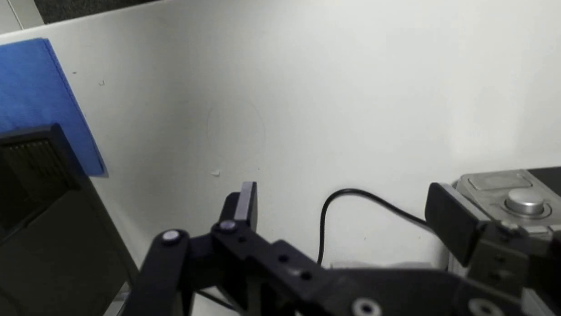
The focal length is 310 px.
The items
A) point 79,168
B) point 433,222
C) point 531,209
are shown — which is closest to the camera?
point 433,222

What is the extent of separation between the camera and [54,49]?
15.33 inches

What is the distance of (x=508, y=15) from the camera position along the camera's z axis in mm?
326

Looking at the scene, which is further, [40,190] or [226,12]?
[40,190]

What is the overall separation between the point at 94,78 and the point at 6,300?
273mm

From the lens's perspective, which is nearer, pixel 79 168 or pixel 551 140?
pixel 551 140

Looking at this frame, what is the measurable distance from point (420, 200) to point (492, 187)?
9.2cm

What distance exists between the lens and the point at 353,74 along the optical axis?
36.8 centimetres

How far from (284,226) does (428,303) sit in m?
0.414

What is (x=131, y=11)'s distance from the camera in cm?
36.1

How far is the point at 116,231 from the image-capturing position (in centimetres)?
51.5

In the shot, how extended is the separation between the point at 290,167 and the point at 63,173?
0.328m

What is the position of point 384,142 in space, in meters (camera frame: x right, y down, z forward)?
(0.134, -0.019, 0.404)

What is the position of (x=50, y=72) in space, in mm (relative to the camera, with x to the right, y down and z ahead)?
(-298, -110, 402)

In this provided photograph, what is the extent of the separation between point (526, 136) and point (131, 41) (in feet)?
1.622

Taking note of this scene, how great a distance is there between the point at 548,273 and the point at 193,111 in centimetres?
37.9

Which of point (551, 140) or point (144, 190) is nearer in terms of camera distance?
point (551, 140)

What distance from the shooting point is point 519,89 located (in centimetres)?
35.8

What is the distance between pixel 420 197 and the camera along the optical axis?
43.6cm

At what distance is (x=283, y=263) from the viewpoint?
0.293ft

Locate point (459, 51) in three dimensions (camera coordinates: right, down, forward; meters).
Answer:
(0.199, -0.118, 0.346)

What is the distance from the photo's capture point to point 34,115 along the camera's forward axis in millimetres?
432

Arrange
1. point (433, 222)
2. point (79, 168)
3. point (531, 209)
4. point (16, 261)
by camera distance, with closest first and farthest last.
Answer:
point (433, 222) → point (531, 209) → point (16, 261) → point (79, 168)
